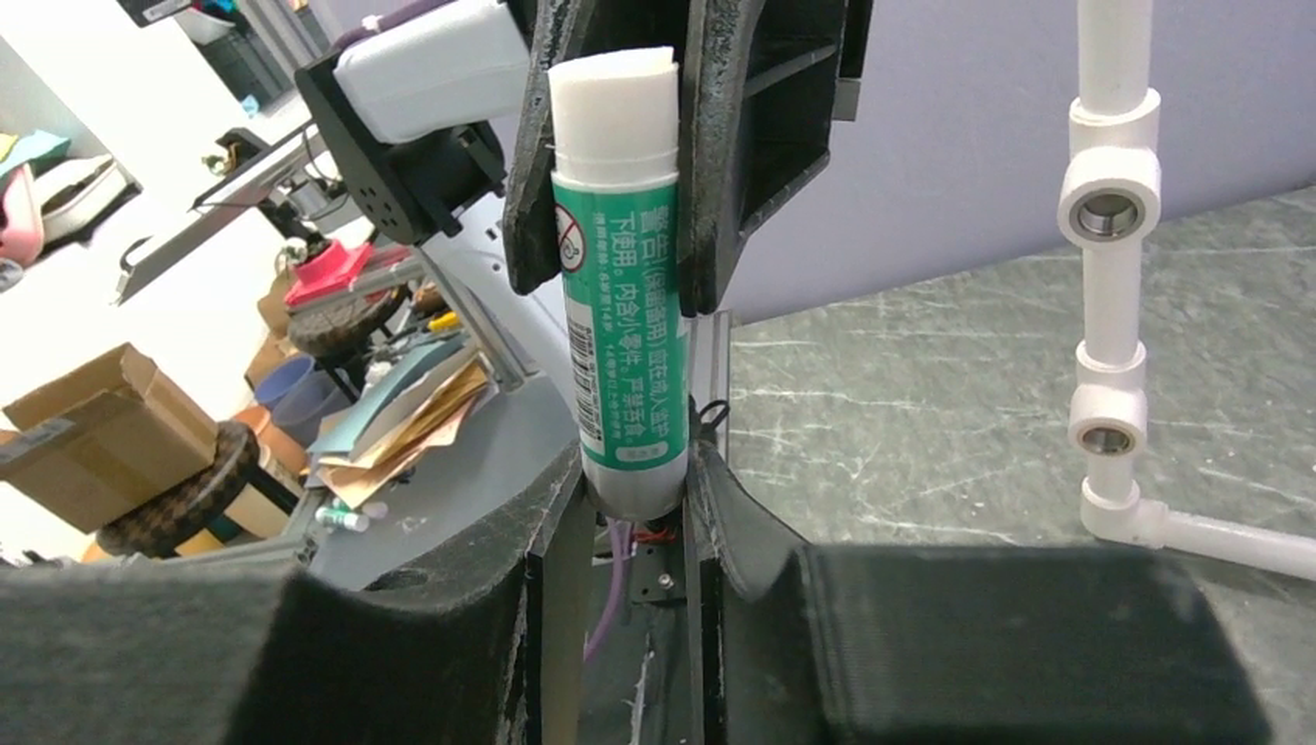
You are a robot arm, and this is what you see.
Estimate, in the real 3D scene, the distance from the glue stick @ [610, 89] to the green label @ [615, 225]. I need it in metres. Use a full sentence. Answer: The distance of the glue stick @ [610, 89] from the green label @ [615, 225] is about 0.017 m.
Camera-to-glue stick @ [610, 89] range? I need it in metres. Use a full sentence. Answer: The estimated depth of the glue stick @ [610, 89] from the camera is 0.084 m.
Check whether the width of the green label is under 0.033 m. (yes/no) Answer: yes
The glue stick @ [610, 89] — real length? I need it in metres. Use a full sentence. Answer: The span of the glue stick @ [610, 89] along its longest direction is 0.074 m.
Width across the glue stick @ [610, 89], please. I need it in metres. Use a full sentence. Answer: The true width of the glue stick @ [610, 89] is 0.016 m.
